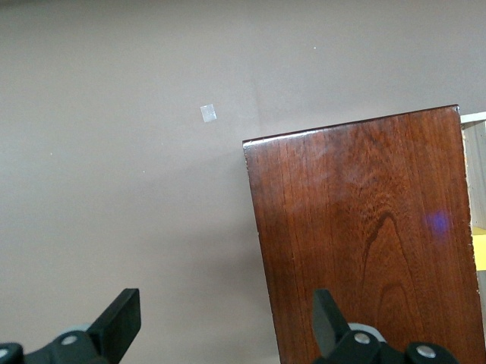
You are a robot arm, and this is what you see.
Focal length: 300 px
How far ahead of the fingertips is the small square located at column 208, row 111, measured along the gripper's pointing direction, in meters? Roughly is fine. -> 0.40 meters.
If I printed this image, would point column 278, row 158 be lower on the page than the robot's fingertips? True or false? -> False.
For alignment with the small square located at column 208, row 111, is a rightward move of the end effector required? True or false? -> False.
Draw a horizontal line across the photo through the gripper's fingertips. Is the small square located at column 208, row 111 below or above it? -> Above.
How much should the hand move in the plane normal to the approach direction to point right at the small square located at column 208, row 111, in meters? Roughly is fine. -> Left 0.06 meters, then up 0.16 meters.
